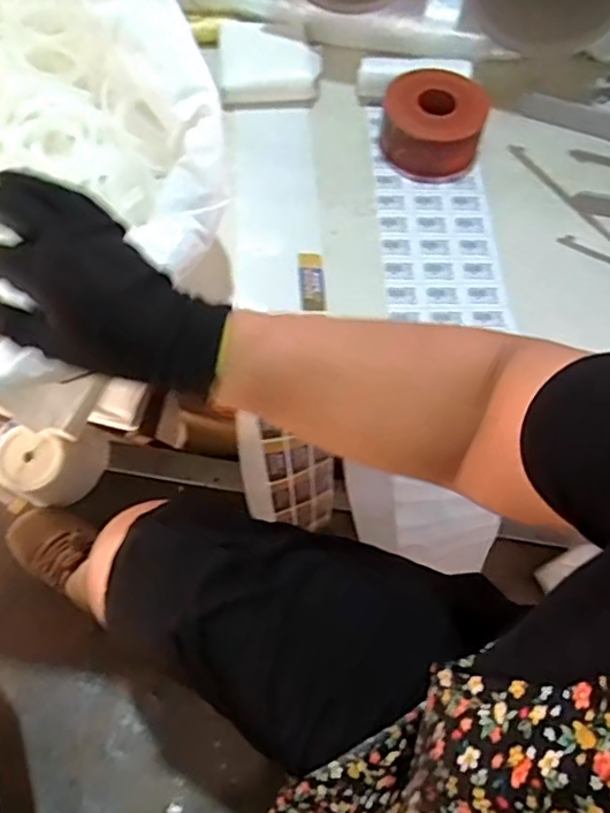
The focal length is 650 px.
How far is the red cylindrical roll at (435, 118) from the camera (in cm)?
63.1
